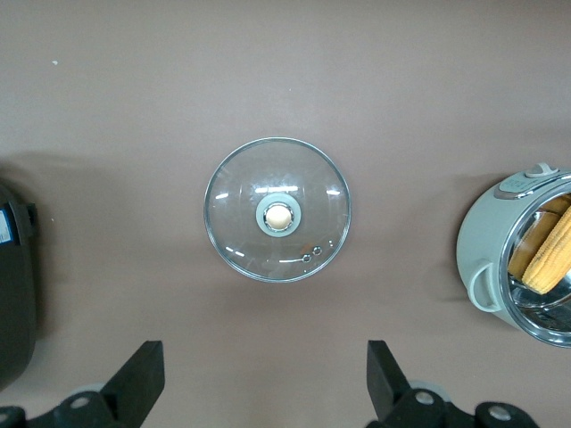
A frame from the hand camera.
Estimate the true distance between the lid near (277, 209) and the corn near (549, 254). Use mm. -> That's roughly 400 mm.
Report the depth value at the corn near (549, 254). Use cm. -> Its depth is about 49.4 cm.
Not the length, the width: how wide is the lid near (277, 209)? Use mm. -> Looks like 237 mm.
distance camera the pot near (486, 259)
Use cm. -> That's 48.0 cm.
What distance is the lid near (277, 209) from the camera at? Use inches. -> That's 20.9 in.
